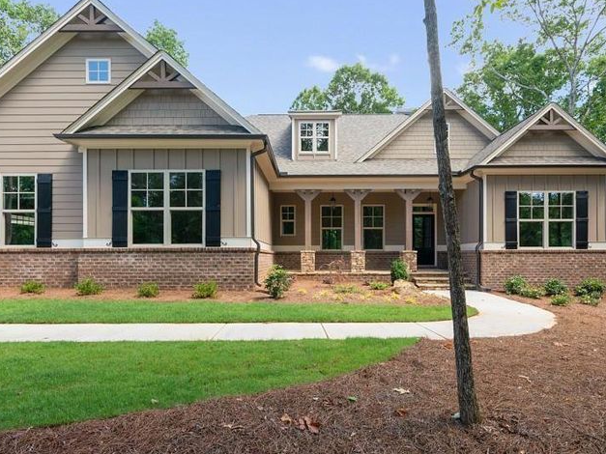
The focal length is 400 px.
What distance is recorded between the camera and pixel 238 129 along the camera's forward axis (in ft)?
33.6

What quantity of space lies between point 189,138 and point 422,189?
758 centimetres

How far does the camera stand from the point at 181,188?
10.4m

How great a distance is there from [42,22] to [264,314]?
27.3 metres

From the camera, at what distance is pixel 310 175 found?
13226 mm

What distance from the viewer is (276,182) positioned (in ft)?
44.6

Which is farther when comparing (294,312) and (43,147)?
(43,147)

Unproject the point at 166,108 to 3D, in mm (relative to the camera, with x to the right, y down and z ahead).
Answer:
(-3596, -3128, 10519)

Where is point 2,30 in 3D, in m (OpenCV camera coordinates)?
(-17.22, -11.28, 22.67)

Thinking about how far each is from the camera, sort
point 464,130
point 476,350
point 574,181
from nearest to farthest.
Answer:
point 476,350
point 574,181
point 464,130

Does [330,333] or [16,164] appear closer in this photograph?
[330,333]

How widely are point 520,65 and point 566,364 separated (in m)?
22.4

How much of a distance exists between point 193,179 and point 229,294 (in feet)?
10.2

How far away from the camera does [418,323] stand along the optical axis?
7136mm

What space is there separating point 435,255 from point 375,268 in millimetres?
2281

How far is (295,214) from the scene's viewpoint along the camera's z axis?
15.1 metres

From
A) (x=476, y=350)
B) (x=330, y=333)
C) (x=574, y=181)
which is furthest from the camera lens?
(x=574, y=181)

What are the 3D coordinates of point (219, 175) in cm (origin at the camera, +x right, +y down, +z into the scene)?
(-213, -133, 1026)

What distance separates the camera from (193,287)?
10153mm

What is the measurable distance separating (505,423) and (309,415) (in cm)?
144

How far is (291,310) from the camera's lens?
7.75 meters

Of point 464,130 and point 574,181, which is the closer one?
point 574,181

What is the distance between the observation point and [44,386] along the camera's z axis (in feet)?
12.5
